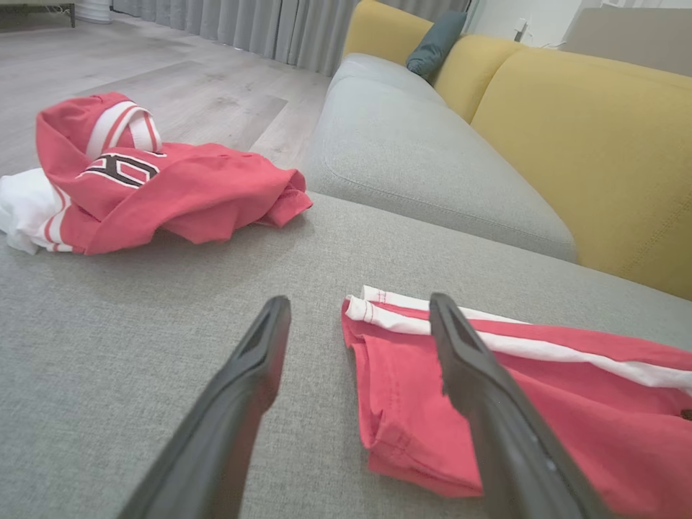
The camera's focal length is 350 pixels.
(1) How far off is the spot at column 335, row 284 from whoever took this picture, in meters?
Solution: 0.283m
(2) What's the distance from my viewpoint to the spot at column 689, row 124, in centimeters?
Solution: 57.5cm
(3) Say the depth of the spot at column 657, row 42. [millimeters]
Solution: 1038mm
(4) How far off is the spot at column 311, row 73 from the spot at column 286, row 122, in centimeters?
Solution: 172.8cm
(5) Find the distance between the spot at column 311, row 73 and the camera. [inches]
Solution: 130.9in
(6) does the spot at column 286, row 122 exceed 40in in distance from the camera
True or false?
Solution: true
